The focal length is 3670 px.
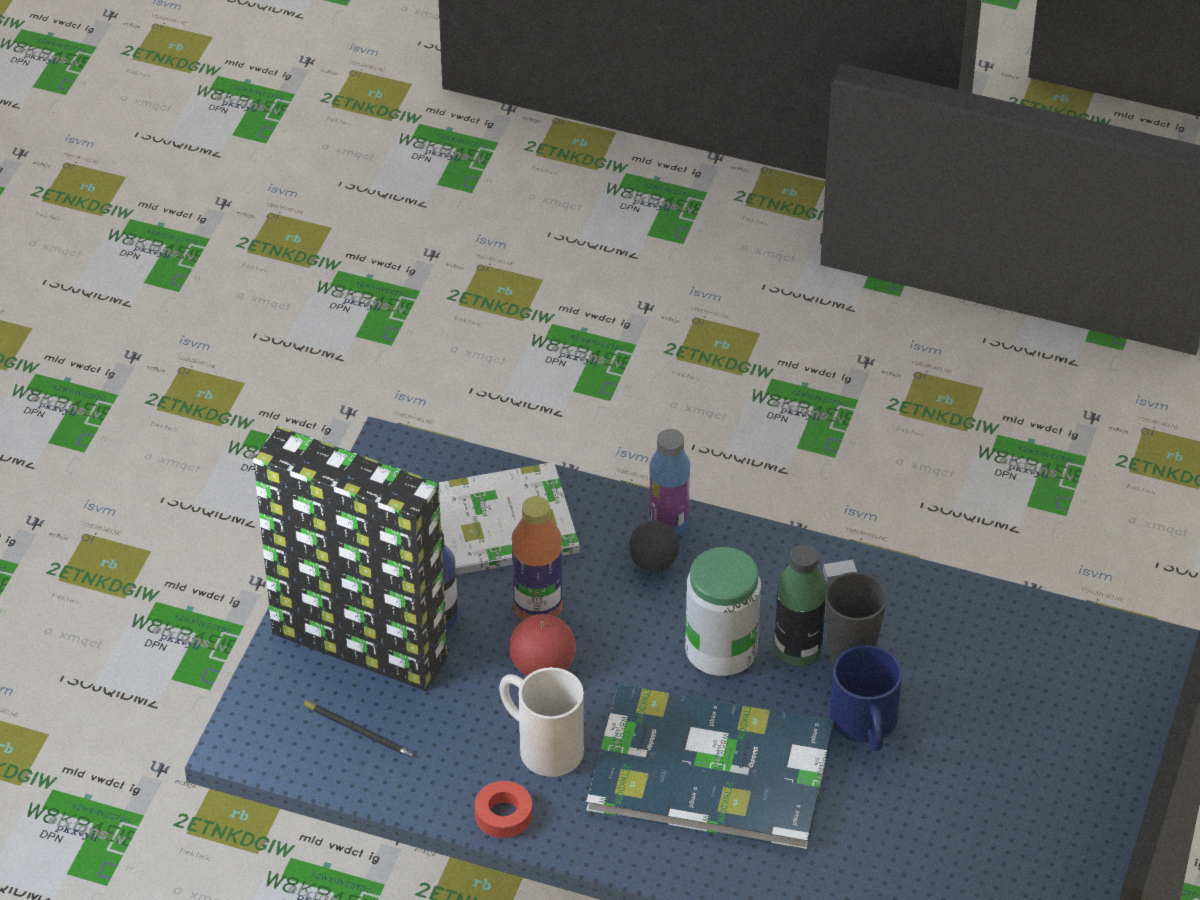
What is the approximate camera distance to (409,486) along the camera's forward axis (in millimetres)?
3801

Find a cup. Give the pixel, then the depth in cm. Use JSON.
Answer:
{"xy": [853, 612], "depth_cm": 399.6}

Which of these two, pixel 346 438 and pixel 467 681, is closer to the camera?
pixel 467 681

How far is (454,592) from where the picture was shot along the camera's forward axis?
4.019 meters

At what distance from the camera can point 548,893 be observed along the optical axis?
4595 mm

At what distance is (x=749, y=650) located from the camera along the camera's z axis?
3.985m

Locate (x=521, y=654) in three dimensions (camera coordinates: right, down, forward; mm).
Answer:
(-85, 221, 3962)

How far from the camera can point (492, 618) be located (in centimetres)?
405.9

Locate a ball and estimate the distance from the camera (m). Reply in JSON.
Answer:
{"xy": [654, 546], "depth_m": 4.063}

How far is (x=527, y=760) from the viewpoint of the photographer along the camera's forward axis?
154.02 inches

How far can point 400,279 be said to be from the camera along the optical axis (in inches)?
209.23

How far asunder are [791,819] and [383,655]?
1.581 ft

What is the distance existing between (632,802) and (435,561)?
0.329 metres

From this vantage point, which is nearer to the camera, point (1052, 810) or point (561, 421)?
point (1052, 810)

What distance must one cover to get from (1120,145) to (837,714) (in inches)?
52.37

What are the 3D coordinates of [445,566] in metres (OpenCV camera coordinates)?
(-0.168, 0.126, 3.978)

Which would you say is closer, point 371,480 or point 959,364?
point 371,480

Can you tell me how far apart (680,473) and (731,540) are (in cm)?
11.8

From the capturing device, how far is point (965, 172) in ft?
16.731
